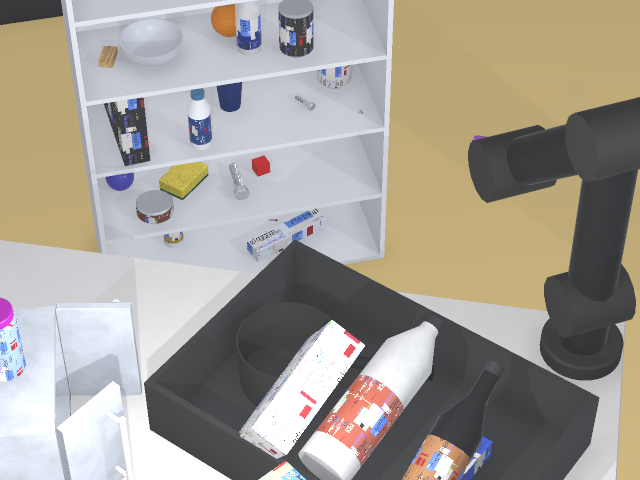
Prompt: Say the depth of the box at (301, 390). Give it in m. Answer in a sentence.
Response: Relative to the camera, the box at (301, 390) sits at a depth of 2.3 metres.

Prompt: What's the distance to the bottle at (372, 403) from the camera position, in m? Answer in a sentence.
Response: The photo places the bottle at (372, 403) at a depth of 2.3 metres.

Prompt: How far off is the surface at (582, 347) from whoever took this picture, in m? Answer in a sentence.
Response: Relative to the camera, the surface at (582, 347) sits at a depth of 2.6 metres.

